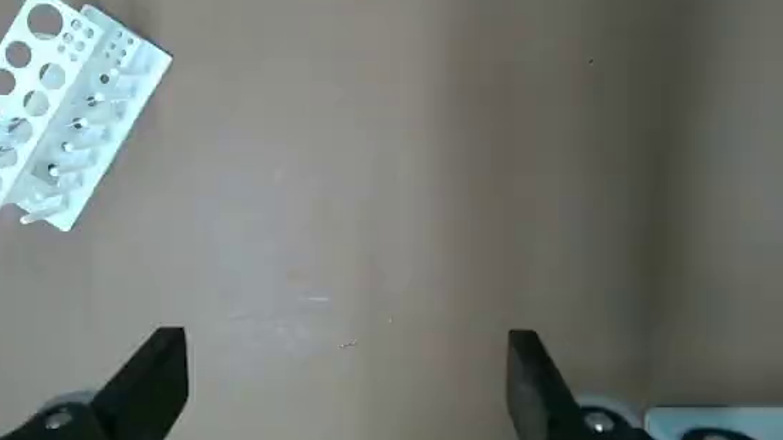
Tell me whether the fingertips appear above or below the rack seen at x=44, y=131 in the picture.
below
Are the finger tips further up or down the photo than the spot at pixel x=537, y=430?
up
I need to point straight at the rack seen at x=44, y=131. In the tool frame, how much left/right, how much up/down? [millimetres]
left: 291 mm, up: 34 mm
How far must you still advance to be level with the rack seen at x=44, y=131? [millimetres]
325 mm
